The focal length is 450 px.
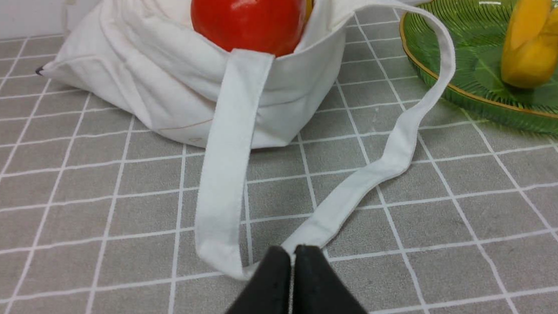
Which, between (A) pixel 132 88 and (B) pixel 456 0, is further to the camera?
(B) pixel 456 0

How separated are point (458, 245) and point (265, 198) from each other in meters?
0.129

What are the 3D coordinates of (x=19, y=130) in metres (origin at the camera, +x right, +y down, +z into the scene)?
(-0.216, -0.022, 0.381)

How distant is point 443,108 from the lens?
1.286ft

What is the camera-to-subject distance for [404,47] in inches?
15.88

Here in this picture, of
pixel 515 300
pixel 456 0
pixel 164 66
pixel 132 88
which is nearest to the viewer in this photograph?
pixel 515 300

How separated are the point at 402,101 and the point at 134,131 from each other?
0.232 metres

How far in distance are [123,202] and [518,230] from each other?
0.867 ft

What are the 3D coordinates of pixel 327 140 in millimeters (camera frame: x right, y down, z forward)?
(39, -13, 363)

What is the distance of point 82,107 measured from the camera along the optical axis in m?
0.405

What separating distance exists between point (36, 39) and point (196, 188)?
31.9 cm

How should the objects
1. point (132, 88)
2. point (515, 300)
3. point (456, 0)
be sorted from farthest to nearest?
point (456, 0), point (132, 88), point (515, 300)

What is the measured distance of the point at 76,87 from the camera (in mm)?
403

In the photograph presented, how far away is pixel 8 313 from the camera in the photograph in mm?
253

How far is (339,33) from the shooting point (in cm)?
30.0

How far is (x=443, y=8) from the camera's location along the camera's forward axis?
0.465 meters

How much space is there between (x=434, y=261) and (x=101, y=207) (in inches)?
8.77

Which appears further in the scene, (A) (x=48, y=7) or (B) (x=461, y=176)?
(A) (x=48, y=7)

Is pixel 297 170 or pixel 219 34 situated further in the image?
pixel 297 170

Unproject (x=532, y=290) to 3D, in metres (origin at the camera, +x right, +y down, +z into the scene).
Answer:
(0.146, 0.077, 0.258)

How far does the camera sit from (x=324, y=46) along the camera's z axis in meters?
0.284

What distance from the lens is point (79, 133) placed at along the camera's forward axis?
37.7cm

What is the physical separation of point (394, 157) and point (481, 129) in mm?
89
